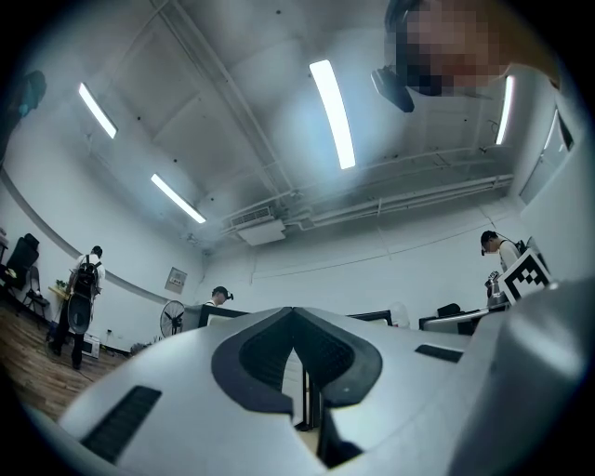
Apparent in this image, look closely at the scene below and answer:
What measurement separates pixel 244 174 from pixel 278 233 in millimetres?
1326

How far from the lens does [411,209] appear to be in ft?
7.857

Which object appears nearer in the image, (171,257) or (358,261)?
(358,261)

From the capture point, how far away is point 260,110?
161.1cm

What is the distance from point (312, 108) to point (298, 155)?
0.809 meters

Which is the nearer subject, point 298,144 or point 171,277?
point 298,144

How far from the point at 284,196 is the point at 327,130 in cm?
143.3

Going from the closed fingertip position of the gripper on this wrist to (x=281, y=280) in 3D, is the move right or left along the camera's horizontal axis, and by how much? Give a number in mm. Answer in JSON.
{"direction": "left", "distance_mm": 325}

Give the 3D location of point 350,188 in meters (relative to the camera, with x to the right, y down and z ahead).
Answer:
(1.055, -0.972, 2.567)

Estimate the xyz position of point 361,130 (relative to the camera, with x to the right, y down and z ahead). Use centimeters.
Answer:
(109.7, -183.9, 193.6)

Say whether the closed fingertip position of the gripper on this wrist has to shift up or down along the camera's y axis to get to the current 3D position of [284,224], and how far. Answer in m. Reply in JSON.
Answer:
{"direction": "up", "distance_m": 0.305}

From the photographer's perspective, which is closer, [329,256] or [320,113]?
[320,113]

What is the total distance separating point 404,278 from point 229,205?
3709 mm

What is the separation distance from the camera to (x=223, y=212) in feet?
10.200

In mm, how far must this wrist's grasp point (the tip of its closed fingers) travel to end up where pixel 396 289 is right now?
2433

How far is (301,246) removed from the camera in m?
2.970

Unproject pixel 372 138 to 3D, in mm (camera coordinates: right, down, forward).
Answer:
(1348, -1791, 2025)

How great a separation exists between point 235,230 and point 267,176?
1532mm

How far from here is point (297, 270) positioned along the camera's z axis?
271.4 cm

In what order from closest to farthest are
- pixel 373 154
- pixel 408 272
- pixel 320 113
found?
pixel 320 113
pixel 408 272
pixel 373 154

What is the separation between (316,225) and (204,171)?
2359mm

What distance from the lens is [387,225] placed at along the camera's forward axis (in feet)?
8.049

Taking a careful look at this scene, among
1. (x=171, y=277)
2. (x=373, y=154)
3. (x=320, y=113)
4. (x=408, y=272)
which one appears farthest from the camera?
(x=171, y=277)

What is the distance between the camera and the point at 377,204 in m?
2.142

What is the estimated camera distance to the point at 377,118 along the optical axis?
1.734 meters

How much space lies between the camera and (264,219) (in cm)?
258.7

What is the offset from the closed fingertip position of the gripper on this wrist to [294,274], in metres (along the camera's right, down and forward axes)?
(-0.064, 0.671, 2.570)
